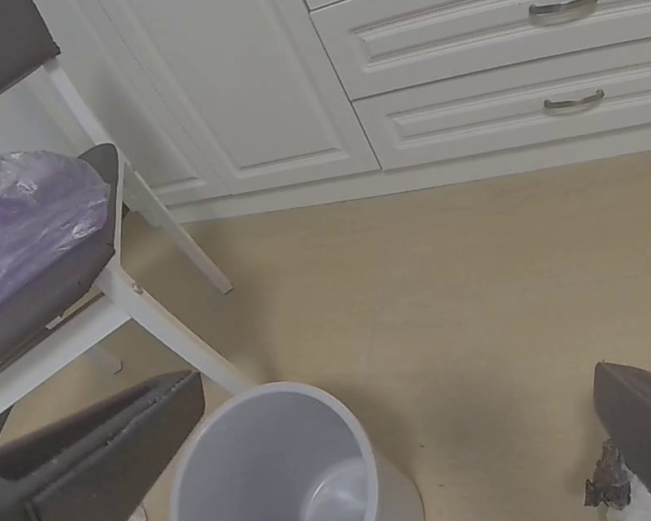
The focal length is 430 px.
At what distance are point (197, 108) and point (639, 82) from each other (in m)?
0.863

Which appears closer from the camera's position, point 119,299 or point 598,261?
point 119,299

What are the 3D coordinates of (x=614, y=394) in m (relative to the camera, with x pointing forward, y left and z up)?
(0.082, -0.062, -0.033)

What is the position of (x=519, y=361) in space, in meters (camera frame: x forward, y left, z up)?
(0.592, -0.278, -0.158)

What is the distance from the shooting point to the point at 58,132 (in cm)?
105.6

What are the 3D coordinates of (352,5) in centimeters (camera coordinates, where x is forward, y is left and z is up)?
(59.0, -3.4, 39.5)

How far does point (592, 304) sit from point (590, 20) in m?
0.442

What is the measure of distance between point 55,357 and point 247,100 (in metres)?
0.572

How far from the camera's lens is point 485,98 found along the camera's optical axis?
671 millimetres

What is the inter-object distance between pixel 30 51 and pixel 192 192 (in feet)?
1.891

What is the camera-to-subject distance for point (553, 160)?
29.59 inches

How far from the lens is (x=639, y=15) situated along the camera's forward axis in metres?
0.463

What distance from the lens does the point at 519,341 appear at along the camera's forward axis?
61.0 centimetres

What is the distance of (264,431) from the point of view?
51.3cm

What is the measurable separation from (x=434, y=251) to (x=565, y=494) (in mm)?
464

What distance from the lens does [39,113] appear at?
3.295 ft

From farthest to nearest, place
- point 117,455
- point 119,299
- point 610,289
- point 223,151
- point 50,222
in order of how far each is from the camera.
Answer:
point 223,151 → point 610,289 → point 119,299 → point 50,222 → point 117,455

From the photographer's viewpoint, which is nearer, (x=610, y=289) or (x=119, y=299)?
(x=119, y=299)

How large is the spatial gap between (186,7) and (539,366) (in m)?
0.827

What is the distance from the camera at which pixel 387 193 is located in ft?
3.082

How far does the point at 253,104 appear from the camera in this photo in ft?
2.668

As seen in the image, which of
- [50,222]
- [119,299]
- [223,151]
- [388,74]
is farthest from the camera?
[223,151]

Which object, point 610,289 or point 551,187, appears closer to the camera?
point 610,289
